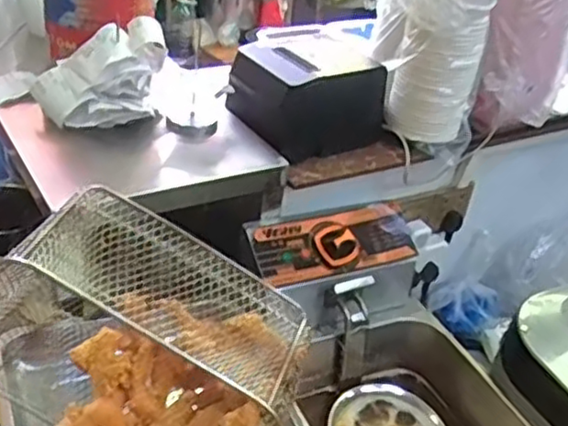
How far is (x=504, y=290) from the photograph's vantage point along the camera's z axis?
48.07 inches

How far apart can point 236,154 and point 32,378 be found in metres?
0.356

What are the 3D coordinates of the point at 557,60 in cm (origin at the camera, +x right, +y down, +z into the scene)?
(36.9, -20.6, 94.9)

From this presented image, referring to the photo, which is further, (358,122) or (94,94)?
(358,122)

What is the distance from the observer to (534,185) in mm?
1442

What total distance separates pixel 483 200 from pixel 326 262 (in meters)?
0.785

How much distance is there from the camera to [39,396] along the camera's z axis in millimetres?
723

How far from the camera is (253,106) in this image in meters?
0.903

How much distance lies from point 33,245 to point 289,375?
0.184m

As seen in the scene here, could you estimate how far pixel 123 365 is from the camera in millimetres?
529

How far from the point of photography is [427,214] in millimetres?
1054

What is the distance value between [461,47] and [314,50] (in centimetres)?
18.5

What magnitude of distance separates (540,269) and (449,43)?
0.491 m

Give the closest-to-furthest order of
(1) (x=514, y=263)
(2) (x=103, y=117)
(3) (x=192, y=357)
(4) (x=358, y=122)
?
(3) (x=192, y=357) → (2) (x=103, y=117) → (4) (x=358, y=122) → (1) (x=514, y=263)

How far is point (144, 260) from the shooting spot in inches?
18.51

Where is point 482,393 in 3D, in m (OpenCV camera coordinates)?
(0.244, 0.223, 0.859)

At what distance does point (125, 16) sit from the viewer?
2.917ft

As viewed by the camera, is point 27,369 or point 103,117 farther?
point 103,117

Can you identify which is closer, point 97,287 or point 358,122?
point 97,287

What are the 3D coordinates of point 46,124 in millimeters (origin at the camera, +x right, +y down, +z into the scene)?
(-298, -111, 862)

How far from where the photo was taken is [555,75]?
97.3 cm

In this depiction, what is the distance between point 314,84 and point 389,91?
140mm

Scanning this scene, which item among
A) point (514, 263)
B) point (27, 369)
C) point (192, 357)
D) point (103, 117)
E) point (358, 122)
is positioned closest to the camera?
point (192, 357)
